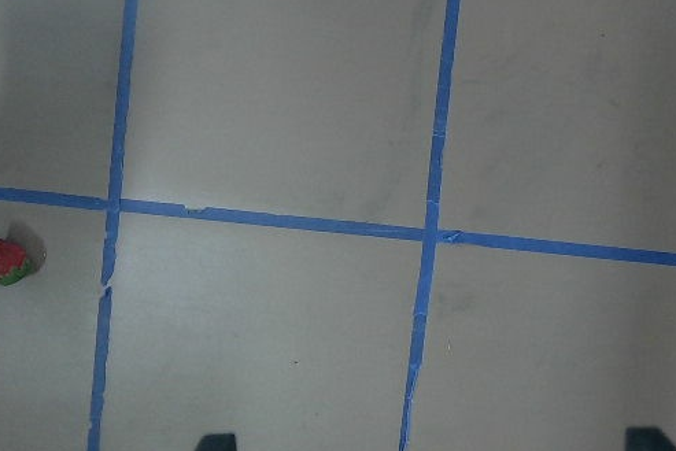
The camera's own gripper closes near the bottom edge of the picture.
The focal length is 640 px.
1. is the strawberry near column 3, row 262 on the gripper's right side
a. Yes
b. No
b
